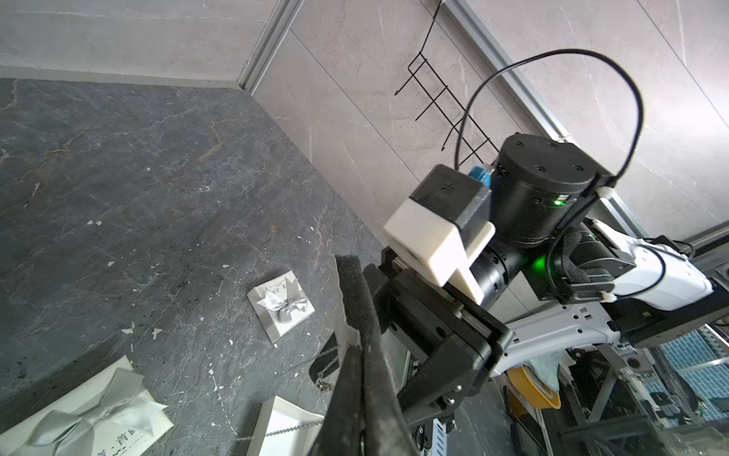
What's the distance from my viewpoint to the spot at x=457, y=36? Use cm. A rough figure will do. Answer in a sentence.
The camera is separated from the spot at x=457, y=36 by 57 cm.

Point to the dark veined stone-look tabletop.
x=138, y=177

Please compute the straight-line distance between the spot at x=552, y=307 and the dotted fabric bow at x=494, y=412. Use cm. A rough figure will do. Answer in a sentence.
The camera can't see the dotted fabric bow from here.

